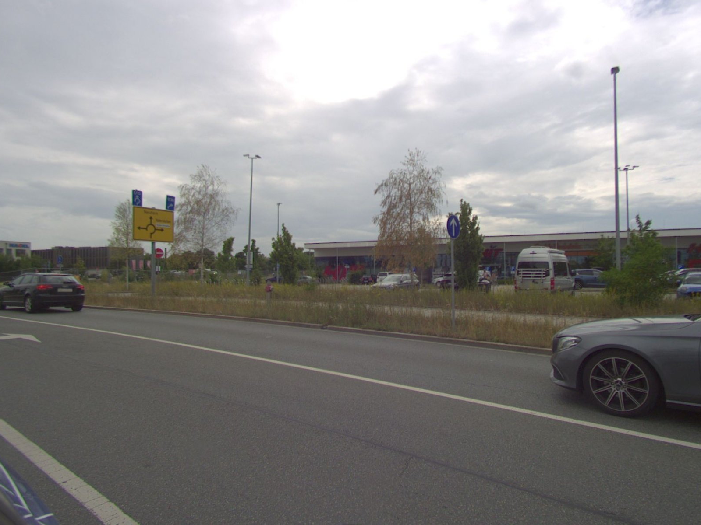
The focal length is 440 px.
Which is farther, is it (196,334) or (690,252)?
(690,252)

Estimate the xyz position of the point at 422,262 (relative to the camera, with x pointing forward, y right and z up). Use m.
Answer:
(18.76, 3.11, -0.01)

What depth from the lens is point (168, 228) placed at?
63.7ft

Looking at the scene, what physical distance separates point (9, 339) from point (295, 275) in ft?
70.3

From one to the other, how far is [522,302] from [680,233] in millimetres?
48292

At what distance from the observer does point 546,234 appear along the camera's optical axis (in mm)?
56224

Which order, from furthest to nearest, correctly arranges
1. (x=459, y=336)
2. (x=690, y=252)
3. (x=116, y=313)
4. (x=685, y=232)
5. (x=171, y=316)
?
(x=690, y=252) > (x=685, y=232) > (x=116, y=313) > (x=171, y=316) > (x=459, y=336)

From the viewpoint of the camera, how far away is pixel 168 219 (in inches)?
763

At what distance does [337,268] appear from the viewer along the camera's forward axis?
2938 inches

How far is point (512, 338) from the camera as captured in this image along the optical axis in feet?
30.1

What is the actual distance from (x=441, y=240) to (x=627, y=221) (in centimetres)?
2789

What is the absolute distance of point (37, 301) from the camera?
15.2 meters

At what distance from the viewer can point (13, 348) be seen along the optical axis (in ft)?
27.1

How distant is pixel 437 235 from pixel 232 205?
16.2m

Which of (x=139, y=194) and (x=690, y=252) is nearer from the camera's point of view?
(x=139, y=194)

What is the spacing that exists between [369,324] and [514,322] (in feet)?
12.0

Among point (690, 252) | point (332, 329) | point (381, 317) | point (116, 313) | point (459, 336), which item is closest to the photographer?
point (459, 336)

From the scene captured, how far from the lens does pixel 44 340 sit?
9.35m

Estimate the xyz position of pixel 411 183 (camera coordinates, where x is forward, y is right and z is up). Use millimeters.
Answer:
(18667, 2624, 3288)

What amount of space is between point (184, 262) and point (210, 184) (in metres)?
5.34

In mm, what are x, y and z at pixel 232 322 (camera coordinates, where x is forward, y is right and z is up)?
(13330, -3581, -1761)

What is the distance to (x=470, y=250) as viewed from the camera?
23385 mm

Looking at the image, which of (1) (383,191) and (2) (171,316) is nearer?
(2) (171,316)
